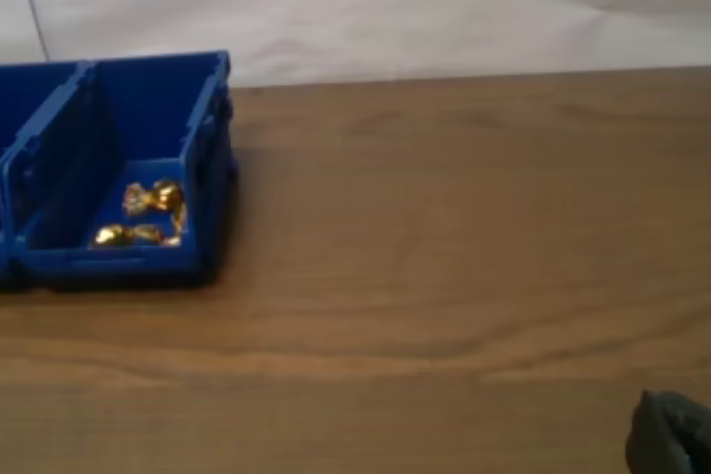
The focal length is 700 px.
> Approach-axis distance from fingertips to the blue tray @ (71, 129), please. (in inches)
12.1 inches
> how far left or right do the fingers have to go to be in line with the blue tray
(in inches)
5.9 inches left
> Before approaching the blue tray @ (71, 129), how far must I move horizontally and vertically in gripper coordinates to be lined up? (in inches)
5.9 inches left / 3.9 inches down
